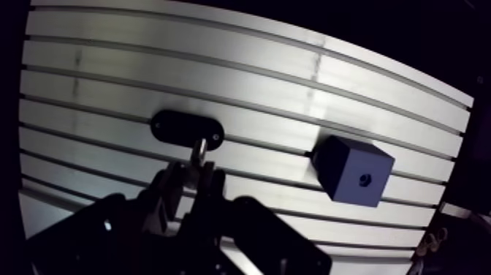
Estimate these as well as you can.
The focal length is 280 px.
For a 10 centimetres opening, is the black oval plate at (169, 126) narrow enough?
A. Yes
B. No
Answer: A.
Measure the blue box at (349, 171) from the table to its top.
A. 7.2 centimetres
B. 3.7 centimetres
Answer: A.
